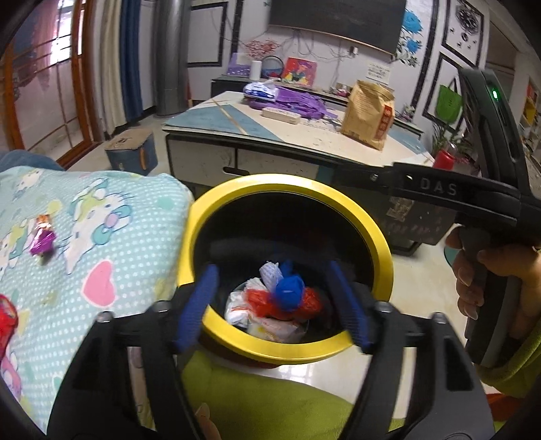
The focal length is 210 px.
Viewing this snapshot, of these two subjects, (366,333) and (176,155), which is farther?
(176,155)

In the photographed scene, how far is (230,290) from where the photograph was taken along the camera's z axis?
39.5cm

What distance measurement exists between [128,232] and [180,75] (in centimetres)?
228.9

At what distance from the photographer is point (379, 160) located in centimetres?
66.1

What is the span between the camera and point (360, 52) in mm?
1396

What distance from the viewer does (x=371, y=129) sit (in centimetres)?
68.7

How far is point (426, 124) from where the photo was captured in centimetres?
164.3

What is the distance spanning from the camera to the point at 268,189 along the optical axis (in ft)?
1.081

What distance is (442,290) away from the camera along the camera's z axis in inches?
29.49

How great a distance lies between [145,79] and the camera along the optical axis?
5.215 feet

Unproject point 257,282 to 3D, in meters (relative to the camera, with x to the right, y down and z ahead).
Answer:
(-0.026, 0.132, 0.397)

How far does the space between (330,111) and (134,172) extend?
1.200 m

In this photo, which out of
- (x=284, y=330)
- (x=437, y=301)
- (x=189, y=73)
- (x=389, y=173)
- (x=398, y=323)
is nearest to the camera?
(x=398, y=323)

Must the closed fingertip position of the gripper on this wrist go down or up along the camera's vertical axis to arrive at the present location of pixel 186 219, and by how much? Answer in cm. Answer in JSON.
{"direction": "up", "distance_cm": 3.1}

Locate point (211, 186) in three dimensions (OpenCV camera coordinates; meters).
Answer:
(-0.245, -0.122, 0.844)

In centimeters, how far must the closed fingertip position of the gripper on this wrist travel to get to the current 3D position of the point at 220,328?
8.1

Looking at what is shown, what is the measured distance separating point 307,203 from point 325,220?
41 mm

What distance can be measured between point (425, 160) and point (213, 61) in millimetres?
2199

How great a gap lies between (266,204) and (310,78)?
1906 millimetres

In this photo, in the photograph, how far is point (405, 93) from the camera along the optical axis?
1526mm

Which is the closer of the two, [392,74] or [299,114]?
[299,114]

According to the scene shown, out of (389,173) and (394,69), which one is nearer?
(389,173)

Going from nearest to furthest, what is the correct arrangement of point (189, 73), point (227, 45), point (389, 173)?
point (389, 173)
point (227, 45)
point (189, 73)

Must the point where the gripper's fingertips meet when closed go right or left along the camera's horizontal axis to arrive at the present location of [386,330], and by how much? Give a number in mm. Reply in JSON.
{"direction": "right", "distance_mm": 43}

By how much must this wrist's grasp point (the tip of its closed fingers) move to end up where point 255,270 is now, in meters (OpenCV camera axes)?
(-0.031, 0.084, 0.310)

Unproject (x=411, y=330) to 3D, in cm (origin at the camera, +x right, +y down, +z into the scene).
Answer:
(5.8, 4.7, 6.1)

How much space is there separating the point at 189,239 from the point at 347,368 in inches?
24.92
